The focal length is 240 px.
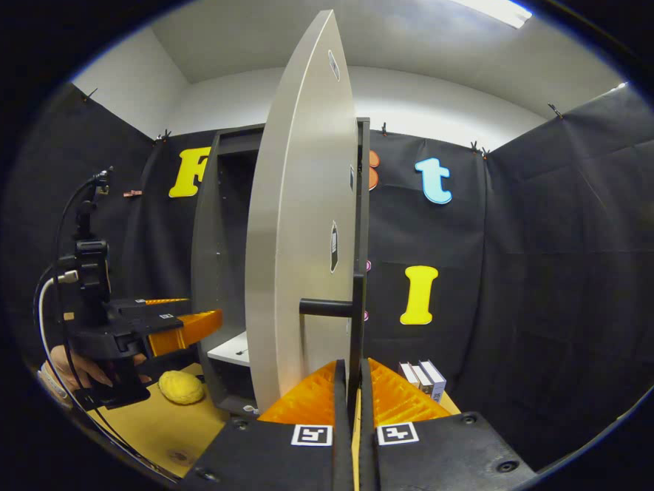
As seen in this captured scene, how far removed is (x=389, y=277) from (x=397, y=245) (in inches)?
5.99

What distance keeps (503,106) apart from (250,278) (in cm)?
221.7

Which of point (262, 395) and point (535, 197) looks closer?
point (262, 395)

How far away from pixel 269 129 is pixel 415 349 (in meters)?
1.050

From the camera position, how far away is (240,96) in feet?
3.414

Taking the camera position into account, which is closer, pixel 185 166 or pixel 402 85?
pixel 185 166

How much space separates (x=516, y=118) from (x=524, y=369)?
1.983 meters

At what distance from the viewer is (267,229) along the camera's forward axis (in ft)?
0.363

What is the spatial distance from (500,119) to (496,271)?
4.451ft

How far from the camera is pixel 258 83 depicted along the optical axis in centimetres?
109.0

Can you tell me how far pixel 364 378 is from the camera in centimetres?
10.1

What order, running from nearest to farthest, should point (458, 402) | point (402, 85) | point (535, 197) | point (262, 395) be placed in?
point (262, 395) < point (535, 197) < point (458, 402) < point (402, 85)

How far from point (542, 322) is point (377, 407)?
85.9 centimetres

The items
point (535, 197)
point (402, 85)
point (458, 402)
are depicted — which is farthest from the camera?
point (402, 85)

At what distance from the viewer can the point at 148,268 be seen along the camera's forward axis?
83.0 cm

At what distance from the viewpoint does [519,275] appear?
674 millimetres

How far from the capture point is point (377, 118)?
1124 mm

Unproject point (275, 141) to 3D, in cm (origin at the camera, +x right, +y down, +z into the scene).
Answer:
(-2.9, -6.4, 11.6)

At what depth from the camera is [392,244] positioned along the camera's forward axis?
93.9 centimetres

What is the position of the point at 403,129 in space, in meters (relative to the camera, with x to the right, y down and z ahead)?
(0.398, -0.721, 1.087)

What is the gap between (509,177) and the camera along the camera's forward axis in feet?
2.539

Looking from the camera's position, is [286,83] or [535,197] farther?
[535,197]

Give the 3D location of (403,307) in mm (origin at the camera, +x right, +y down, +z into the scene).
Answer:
(316, 290, 911)
